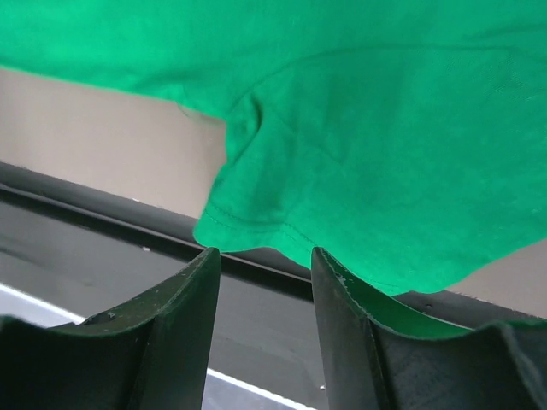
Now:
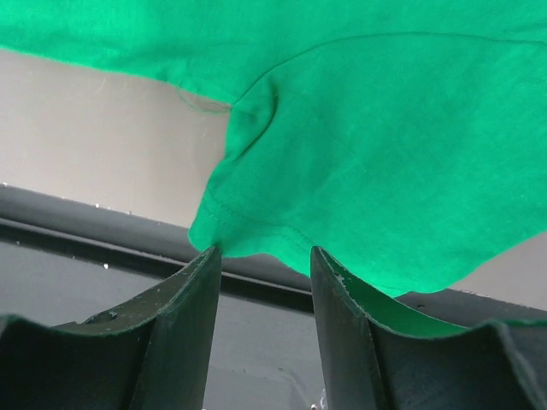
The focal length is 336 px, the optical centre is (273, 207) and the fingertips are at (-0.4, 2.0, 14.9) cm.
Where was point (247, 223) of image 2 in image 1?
[239, 223]
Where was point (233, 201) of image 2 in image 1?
[224, 203]
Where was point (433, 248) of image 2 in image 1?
[425, 250]
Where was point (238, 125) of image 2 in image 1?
[233, 135]
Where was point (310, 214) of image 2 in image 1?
[303, 213]
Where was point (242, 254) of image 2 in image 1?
[242, 248]
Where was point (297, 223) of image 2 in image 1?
[292, 221]
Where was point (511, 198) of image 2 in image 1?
[502, 204]
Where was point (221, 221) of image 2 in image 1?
[215, 221]
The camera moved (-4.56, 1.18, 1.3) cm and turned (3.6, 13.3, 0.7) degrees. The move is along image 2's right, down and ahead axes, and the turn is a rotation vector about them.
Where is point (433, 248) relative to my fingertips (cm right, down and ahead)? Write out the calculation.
Match in image 1: (425, 250)
Lens distortion: small
Corrected for the turn = (425, 250) rotated by (-3.6, -13.3, -0.7) degrees = (340, 267)
Disparity in x = 340 - 433 = -93 px
Pixels from centre = 340 - 273 = 67 px
Depth = (focal length * move right - pixels from centre * move ahead) / disparity = (336 * (-4.56) - 67 * 1.3) / (-93) = (-1532.16 - 87.1) / (-93) = -1619.26 / (-93) = 17.4 cm
Right of the camera = (x - centre x) * depth / focal length = (433 - 273) * 17.4 / 336 = 8.3 cm
Down from the camera = (y - centre y) * depth / focal length = (248 - 207) * 17.4 / 336 = 2.1 cm
From the fingertips = (right, down, depth) - fingertips = (8.3, 2.1, 17.4) - (-0.4, 2.0, 14.9) = (8.7, 0.1, 2.5) cm
Between the fingers? no
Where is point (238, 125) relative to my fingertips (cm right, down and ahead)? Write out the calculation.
Match in image 1: (233, 135)
Lens distortion: small
Corrected for the turn = (233, 135) rotated by (-3.6, -13.3, -0.7) degrees = (150, 154)
Disparity in x = 150 - 238 = -88 px
Pixels from centre = 150 - 273 = -123 px
Depth = (focal length * move right - pixels from centre * move ahead) / disparity = (336 * (-4.56) - (-123) * 1.3) / (-88) = (-1532.16 - (-159.9)) / (-88) = -1372.26 / (-88) = 15.6 cm
Right of the camera = (x - centre x) * depth / focal length = (238 - 273) * 15.6 / 336 = -1.6 cm
Down from the camera = (y - centre y) * depth / focal length = (125 - 207) * 15.6 / 336 = -3.8 cm
From the fingertips = (right, down, depth) - fingertips = (-1.6, -3.8, 15.6) - (-0.4, 2.0, 14.9) = (-1.2, -5.8, 0.7) cm
Between the fingers? no
